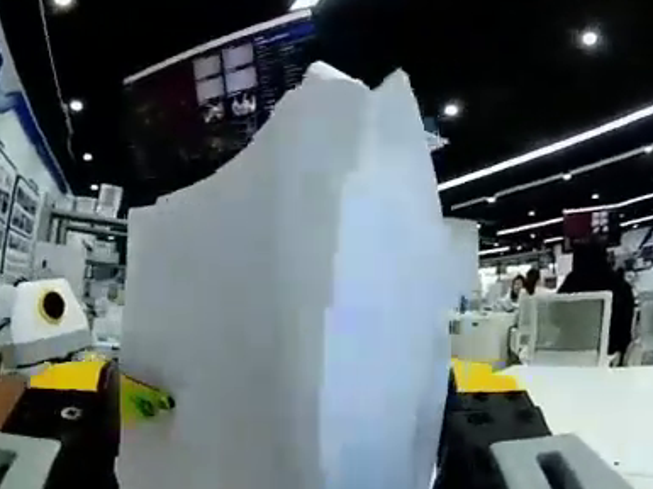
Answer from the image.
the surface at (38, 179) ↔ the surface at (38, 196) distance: 0.23 meters
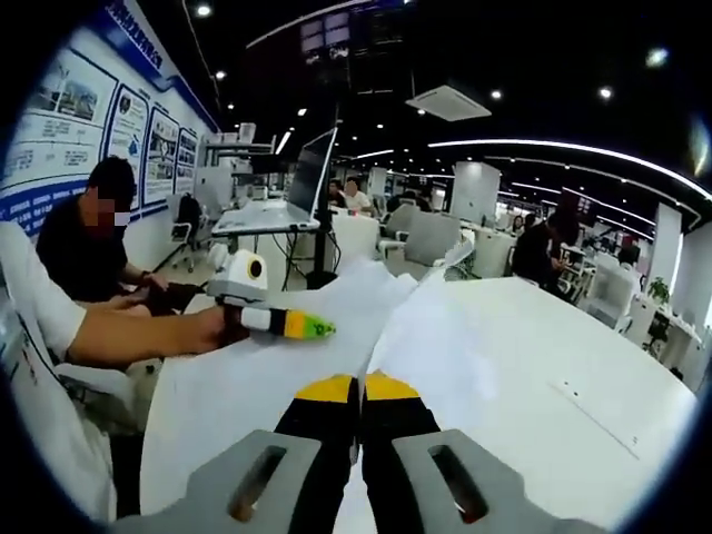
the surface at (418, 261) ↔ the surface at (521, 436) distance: 1.95 meters
